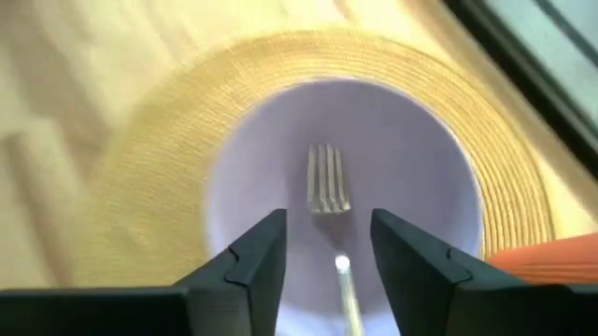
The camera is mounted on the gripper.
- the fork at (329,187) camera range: 19.8 centimeters
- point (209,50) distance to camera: 24.9 centimeters
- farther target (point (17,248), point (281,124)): point (17,248)
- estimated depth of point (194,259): 20.8 centimeters
